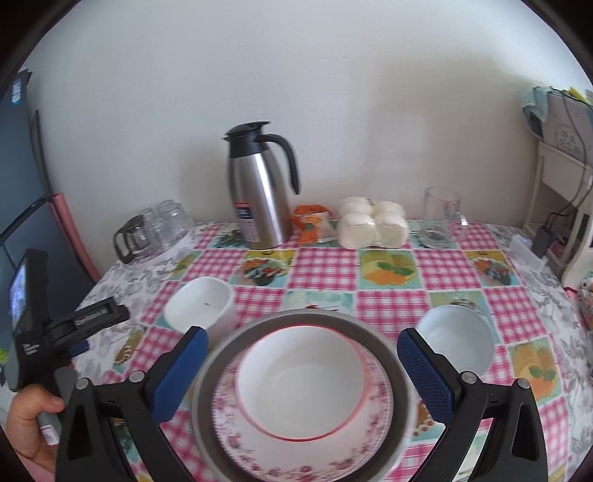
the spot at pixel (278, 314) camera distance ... 11.0 inches
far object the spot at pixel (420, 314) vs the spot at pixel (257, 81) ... the spot at pixel (257, 81)
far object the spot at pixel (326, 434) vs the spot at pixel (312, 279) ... the spot at pixel (312, 279)
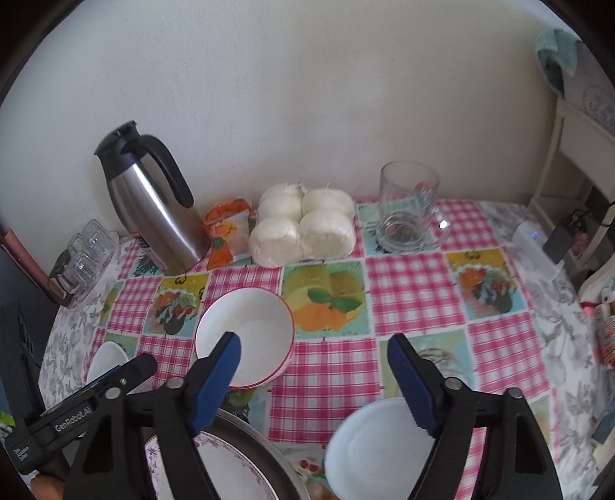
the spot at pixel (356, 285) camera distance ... 12.2 inches
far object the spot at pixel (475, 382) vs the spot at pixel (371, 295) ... the spot at pixel (371, 295)
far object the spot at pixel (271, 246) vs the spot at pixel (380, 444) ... the spot at pixel (271, 246)
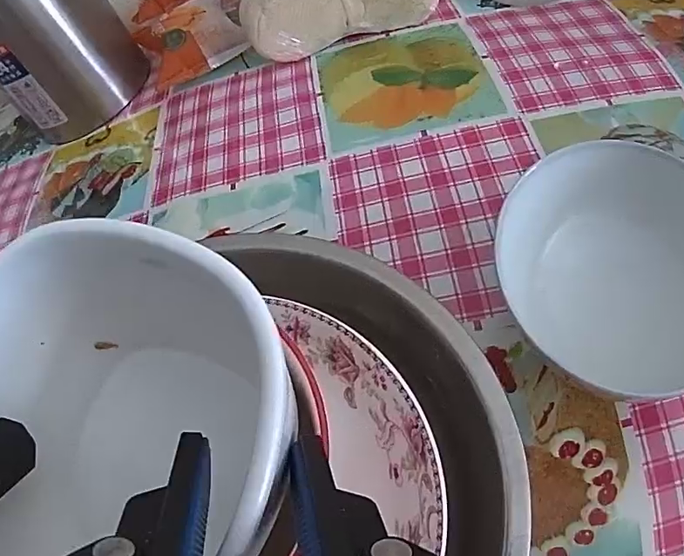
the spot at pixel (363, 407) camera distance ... 7.6 inches
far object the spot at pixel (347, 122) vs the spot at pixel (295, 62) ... the spot at pixel (295, 62)
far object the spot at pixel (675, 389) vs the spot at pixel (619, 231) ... the spot at pixel (619, 231)
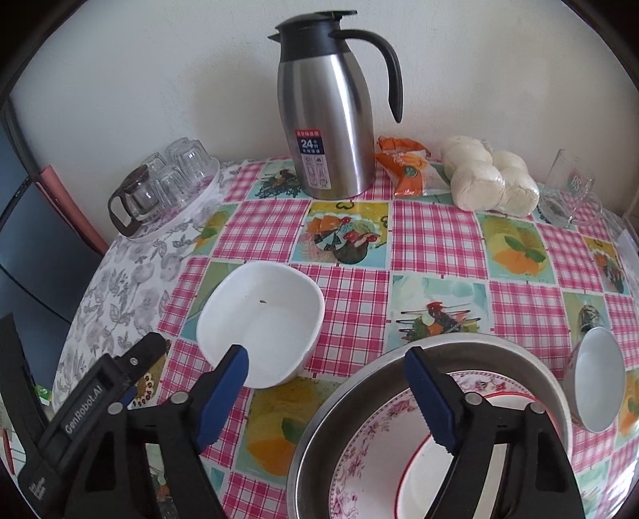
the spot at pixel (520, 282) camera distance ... 9.0 inches
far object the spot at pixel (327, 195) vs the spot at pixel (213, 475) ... the spot at pixel (327, 195)
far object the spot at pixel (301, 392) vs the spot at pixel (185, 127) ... the spot at pixel (185, 127)
